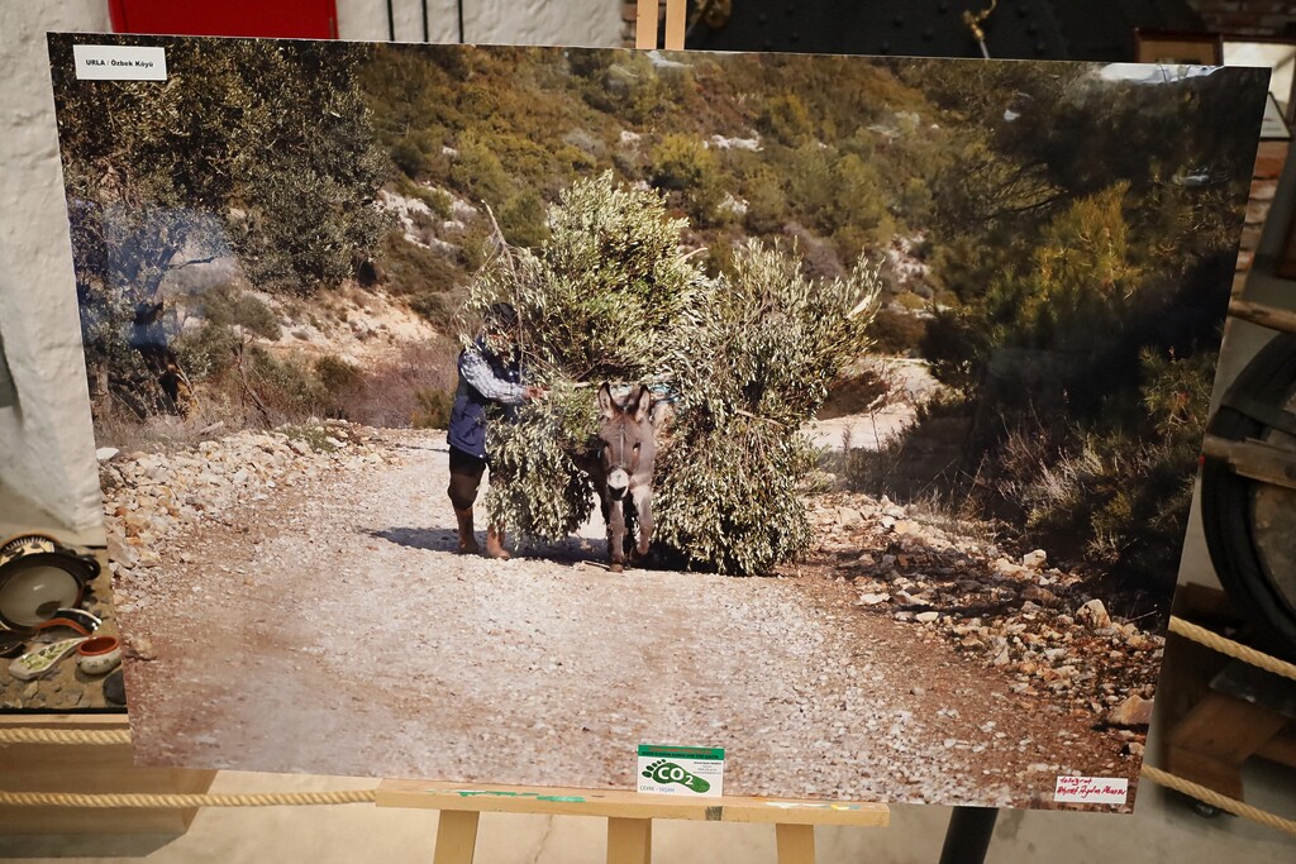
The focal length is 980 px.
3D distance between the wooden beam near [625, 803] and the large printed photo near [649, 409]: 36.2 cm
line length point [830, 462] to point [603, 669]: 26.5 cm
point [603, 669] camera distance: 85.0 cm
